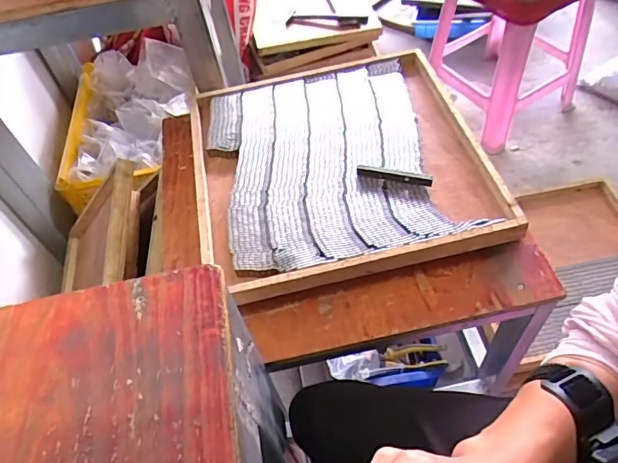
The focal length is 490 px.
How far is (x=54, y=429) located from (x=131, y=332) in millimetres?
82

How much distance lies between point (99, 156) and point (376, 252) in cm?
82.9

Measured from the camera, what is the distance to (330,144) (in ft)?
2.332

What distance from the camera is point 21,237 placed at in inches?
41.36

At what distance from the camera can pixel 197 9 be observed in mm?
772

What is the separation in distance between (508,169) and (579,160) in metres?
0.197

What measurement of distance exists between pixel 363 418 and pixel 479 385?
36.9 cm

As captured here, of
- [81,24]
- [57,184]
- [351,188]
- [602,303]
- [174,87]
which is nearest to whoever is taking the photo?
[602,303]

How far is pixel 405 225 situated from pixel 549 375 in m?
0.294

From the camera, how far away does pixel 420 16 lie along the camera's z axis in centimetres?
175.3

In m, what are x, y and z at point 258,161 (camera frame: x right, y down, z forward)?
(-0.073, -0.101, 0.709)

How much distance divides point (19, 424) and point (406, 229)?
1.451 feet

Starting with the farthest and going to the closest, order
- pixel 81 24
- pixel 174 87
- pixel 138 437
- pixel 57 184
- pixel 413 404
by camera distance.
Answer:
1. pixel 174 87
2. pixel 57 184
3. pixel 81 24
4. pixel 413 404
5. pixel 138 437

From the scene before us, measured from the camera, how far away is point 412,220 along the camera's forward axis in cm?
61.5

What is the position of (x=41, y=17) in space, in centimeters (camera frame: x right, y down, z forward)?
(-39.6, -31.8, 72.3)

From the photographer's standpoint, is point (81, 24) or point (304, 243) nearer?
point (304, 243)

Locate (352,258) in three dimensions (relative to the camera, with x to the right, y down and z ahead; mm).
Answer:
(52, 32, 590)

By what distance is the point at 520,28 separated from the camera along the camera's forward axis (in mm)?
1132

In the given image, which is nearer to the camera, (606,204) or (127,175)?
(127,175)

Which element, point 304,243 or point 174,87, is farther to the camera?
point 174,87

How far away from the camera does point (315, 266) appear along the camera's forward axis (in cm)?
58.9

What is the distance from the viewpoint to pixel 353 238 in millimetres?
610

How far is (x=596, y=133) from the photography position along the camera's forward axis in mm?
1402
